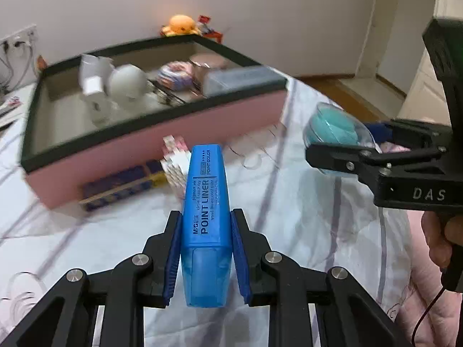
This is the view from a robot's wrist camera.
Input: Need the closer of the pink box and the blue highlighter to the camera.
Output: blue highlighter
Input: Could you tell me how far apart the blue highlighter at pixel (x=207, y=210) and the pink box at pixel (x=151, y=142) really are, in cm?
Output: 9.7
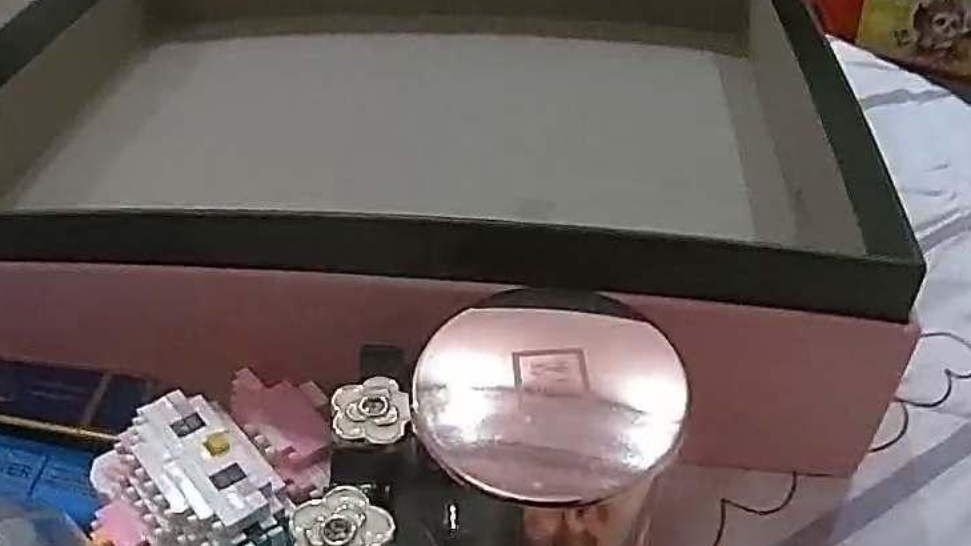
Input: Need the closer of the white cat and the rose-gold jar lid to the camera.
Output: rose-gold jar lid
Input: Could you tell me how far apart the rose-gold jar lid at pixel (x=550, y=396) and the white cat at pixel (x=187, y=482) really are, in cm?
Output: 7.1
